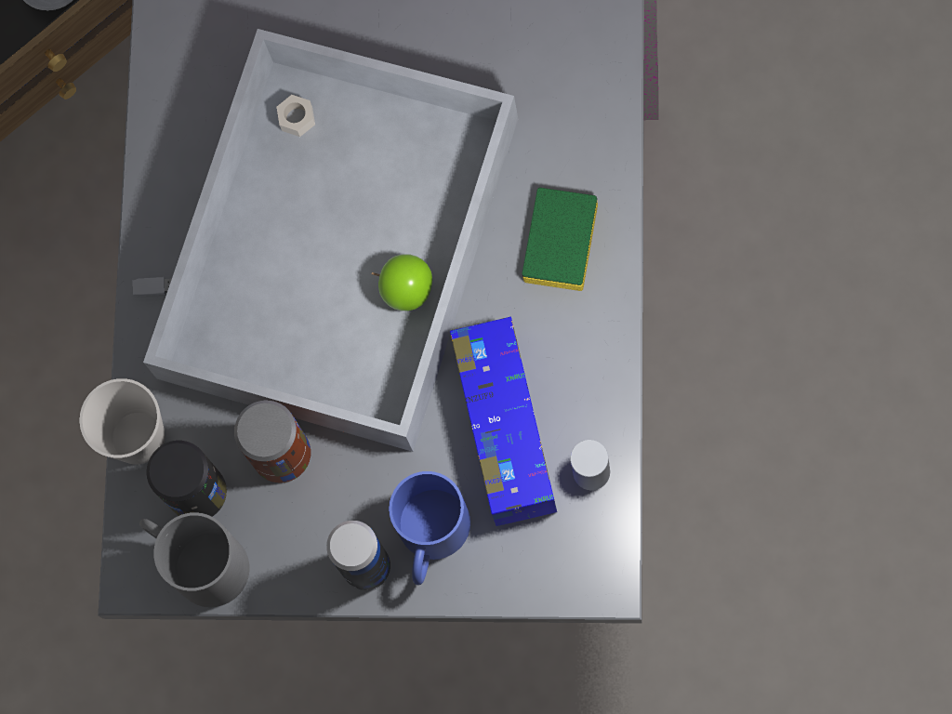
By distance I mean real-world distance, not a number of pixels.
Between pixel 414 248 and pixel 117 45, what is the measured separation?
1.165 m

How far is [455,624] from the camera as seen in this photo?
3702 millimetres

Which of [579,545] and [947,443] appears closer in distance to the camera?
[579,545]

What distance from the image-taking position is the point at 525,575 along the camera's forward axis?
9.037 feet

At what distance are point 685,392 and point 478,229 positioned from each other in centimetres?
100.8

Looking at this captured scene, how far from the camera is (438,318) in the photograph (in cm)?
275.5

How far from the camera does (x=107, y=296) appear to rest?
3867 millimetres

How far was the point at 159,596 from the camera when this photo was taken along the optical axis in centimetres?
278.0

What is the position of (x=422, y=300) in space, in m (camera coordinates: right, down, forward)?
(-0.059, -0.062, 2.799)

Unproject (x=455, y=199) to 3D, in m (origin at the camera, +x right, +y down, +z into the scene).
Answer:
(-0.023, -0.177, 2.863)

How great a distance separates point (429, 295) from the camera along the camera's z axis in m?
2.838

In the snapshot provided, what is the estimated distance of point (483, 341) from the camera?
2.749m

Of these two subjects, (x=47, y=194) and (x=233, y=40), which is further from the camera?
(x=47, y=194)

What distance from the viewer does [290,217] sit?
287.3 centimetres

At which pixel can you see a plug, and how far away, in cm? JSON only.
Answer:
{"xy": [151, 286], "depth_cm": 286.1}

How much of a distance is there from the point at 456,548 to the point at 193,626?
41.94 inches

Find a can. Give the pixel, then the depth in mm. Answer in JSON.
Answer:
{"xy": [272, 441], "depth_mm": 2687}

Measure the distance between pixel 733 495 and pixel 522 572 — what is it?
1.015 m

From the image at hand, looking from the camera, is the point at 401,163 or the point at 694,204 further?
the point at 694,204
